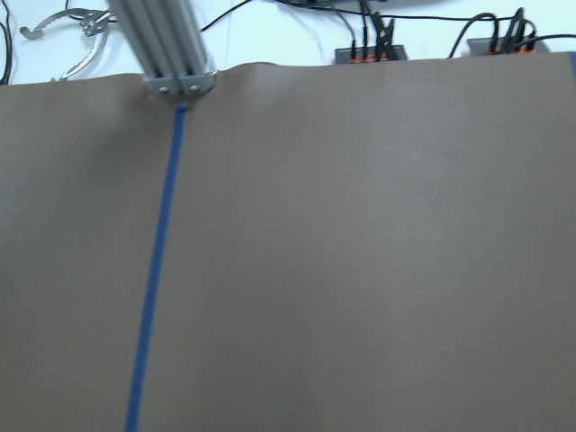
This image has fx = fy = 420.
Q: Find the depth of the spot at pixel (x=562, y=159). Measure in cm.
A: Approx. 38.7 cm.
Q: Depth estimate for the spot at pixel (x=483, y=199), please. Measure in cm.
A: Approx. 37.5 cm.
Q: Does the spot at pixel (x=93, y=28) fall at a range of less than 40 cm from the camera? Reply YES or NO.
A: NO.
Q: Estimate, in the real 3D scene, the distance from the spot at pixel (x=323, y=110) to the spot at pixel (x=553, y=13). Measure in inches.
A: Approx. 16.7 in.
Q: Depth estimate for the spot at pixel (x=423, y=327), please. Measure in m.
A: Approx. 0.336 m.
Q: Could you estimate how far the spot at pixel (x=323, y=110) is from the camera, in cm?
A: Approx. 42.3 cm.
